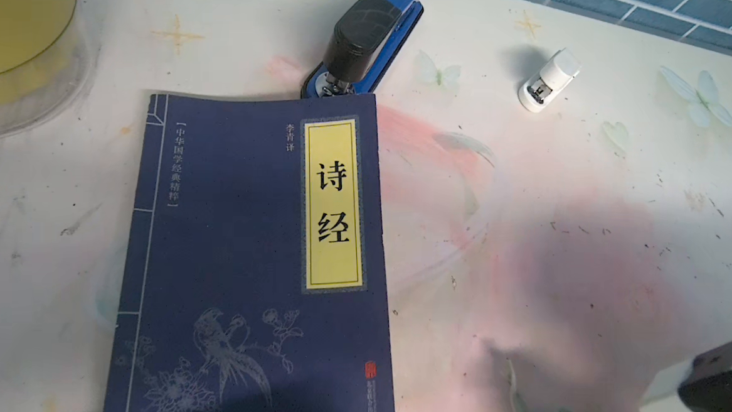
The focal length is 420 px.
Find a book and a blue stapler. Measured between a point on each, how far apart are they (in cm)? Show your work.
Book: at (252, 356), depth: about 20.5 cm
Blue stapler: at (373, 29), depth: about 25.6 cm
Offset across the image: about 17.7 cm
Depth offset = 25.6 - 20.5 = 5.1 cm
Straight-line distance = sqrt(offset across the image^2 + depth offset^2) = sqrt(17.7^2 + 5.1^2) = 18.4 cm
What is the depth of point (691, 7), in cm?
53.3
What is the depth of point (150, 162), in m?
0.223
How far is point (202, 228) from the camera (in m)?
0.219
